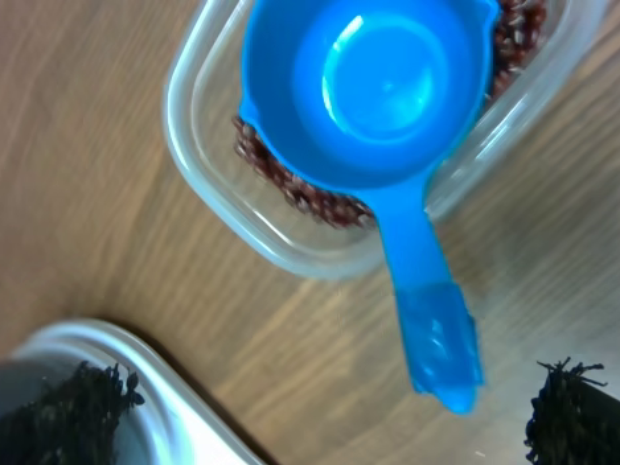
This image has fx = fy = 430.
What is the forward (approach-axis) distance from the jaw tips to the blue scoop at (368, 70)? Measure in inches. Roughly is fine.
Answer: Around 5 inches.
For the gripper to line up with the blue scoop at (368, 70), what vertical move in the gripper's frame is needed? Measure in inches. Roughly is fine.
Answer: 2 inches up.
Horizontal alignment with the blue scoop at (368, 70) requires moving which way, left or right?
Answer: Right.
